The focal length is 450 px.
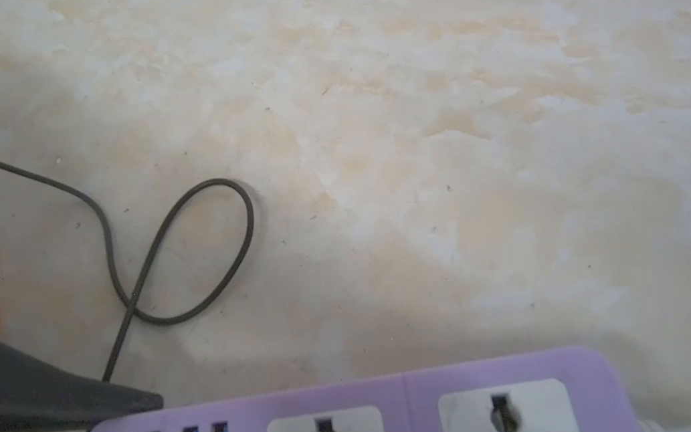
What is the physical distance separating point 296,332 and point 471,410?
0.224ft

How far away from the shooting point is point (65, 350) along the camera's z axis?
0.169 m

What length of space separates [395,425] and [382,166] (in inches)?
3.91

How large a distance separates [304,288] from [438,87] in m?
0.100

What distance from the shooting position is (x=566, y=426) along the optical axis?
11.3cm

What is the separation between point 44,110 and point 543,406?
258 mm

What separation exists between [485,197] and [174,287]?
0.413ft

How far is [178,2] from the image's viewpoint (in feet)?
0.824

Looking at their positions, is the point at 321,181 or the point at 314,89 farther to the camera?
the point at 314,89

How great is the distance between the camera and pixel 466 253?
0.549 feet

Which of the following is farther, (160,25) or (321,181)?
(160,25)

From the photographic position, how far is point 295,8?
0.236 m

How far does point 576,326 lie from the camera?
0.152 m

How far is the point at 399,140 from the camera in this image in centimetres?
19.2

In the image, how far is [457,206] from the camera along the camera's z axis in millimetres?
176

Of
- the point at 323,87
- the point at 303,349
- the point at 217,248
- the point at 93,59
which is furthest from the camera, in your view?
the point at 93,59

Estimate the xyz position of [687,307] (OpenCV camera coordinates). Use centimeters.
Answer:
(10.7, 2.7, 15.2)

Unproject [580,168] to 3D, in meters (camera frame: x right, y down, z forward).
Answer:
(0.086, -0.016, 0.177)

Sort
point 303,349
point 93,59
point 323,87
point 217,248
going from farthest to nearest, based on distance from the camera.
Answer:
point 93,59 > point 323,87 > point 217,248 > point 303,349

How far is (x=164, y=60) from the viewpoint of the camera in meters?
0.232

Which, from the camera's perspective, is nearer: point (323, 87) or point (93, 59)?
point (323, 87)

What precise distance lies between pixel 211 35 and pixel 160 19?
0.037 m

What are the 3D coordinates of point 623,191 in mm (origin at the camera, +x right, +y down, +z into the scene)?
(98, -8, 171)
